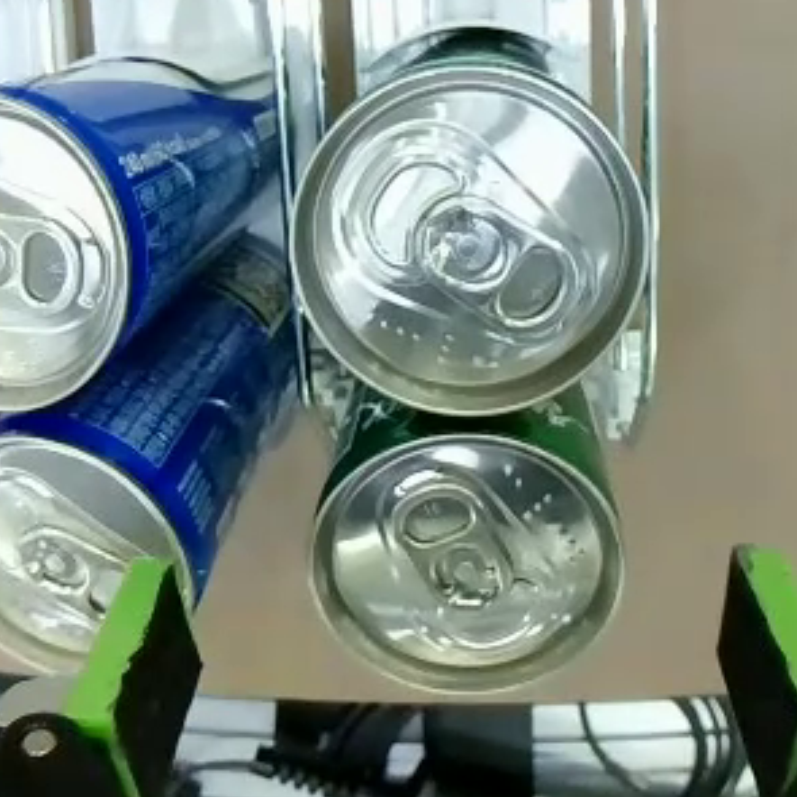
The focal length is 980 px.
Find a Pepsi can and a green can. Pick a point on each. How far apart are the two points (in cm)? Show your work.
Pepsi can: at (36, 214), depth ≈ 13.9 cm
Green can: at (468, 538), depth ≈ 15.1 cm
Gap in the image plane ≈ 8.3 cm
Depth gap = 15.1 − 13.9 = 1.2 cm
Total distance = √(gap in the image plane² + depth gap²) = √(8.3² + 1.2²) = 8.4 cm
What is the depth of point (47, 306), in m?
0.142
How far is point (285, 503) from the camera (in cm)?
31.0
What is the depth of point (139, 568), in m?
0.121
